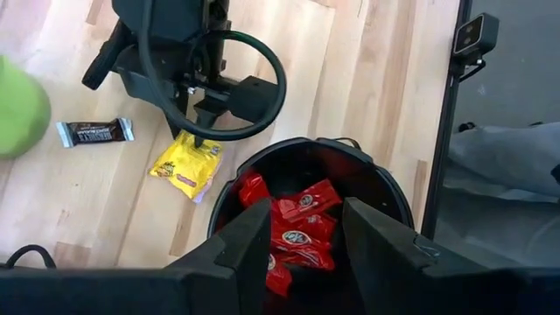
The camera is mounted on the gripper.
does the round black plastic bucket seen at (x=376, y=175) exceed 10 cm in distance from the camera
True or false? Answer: True
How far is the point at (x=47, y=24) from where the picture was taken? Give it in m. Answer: 0.348 m
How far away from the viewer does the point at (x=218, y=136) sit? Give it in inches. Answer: 9.4 in
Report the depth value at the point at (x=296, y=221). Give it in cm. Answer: 33.2 cm
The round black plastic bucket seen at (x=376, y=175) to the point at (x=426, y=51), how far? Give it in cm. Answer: 26.9 cm
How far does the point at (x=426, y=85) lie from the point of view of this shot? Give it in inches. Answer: 16.3 in
